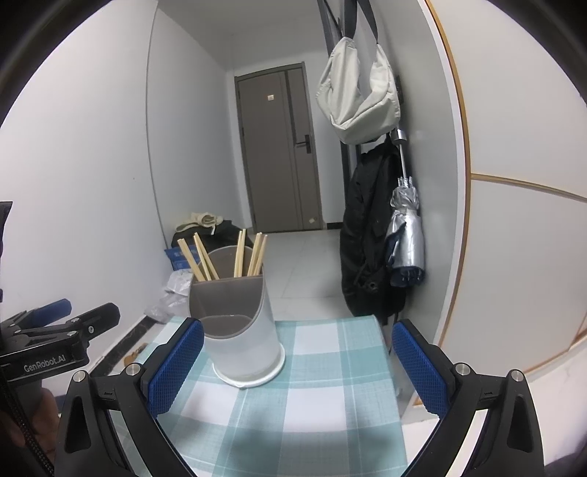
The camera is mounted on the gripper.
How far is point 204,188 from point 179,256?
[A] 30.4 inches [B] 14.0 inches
A
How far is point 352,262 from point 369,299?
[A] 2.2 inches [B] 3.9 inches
B
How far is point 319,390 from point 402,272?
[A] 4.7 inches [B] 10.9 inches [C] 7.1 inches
B
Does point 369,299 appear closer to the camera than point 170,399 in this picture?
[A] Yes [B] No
B
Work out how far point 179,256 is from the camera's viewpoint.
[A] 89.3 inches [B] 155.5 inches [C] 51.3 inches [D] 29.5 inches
C
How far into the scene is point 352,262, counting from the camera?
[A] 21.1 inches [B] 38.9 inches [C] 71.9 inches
A
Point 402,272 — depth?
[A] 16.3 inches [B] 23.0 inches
A
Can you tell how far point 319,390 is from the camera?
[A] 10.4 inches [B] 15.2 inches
A
